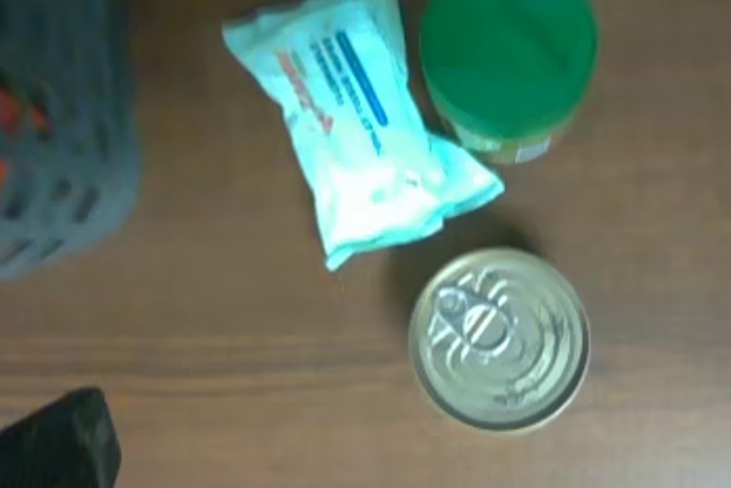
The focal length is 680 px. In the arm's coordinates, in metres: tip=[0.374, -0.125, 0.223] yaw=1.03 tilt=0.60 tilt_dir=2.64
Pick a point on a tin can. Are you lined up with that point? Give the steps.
Tin can: pixel (499, 329)
Going straight down, the gripper lands at: (482, 337)
Offset right in the picture ≈ 0.007 m
Offset up in the picture ≈ 0.003 m
Picture right, in the arm's axes = (cos(yaw), sin(yaw)) = (cos(1.03), sin(1.03)) = (0.515, 0.857)
Picture up, in the arm's axes = (-sin(yaw), cos(yaw)) = (-0.857, 0.515)
Move = offset right · picture right + offset up · picture up = 0.007 · (0.515, 0.857) + 0.003 · (-0.857, 0.515) = (0.001, 0.008) m
Target = tip + move = (0.374, -0.125) + (0.001, 0.008) = (0.375, -0.117) m
Length of the move = √(0.001² + 0.008²) = 0.008 m
Lined up (within 0.02 m)? 0.008 < 0.02, so yes
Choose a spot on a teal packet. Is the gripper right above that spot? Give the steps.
Teal packet: pixel (396, 179)
Going straight down, the gripper lands at: (482, 337)
Offset right in the picture ≈ -0.037 m
Offset up in the picture ≈ 0.068 m
Picture right, in the arm's axes = (cos(yaw), sin(yaw)) = (cos(1.03), sin(1.03)) = (0.515, 0.857)
Picture up, in the arm's axes = (-sin(yaw), cos(yaw)) = (-0.857, 0.515)
Move = offset right · picture right + offset up · picture up = -0.037 · (0.515, 0.857) + 0.068 · (-0.857, 0.515) = (-0.077, 0.003) m
Target = tip + move = (0.374, -0.125) + (-0.077, 0.003) = (0.297, -0.122) m
Length of the move = √((-0.077)² + 0.003²) = 0.077 m
Lined up (within 0.02 m)? 0.077 ≥ 0.02, so no
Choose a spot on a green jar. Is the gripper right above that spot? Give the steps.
Green jar: pixel (507, 17)
Going straight down, the gripper lands at: (482, 337)
Offset right in the picture ≈ 0.011 m
Offset up in the picture ≈ 0.120 m
Picture right, in the arm's axes = (cos(yaw), sin(yaw)) = (cos(1.03), sin(1.03)) = (0.515, 0.857)
Picture up, in the arm's axes = (-sin(yaw), cos(yaw)) = (-0.857, 0.515)
Move = offset right · picture right + offset up · picture up = 0.011 · (0.515, 0.857) + 0.120 · (-0.857, 0.515) = (-0.097, 0.071) m
Target = tip + move = (0.374, -0.125) + (-0.097, 0.071) = (0.277, -0.054) m
Length of the move = √((-0.097)² + 0.071²) = 0.120 m
Lined up (within 0.02 m)? 0.120 ≥ 0.02, so no
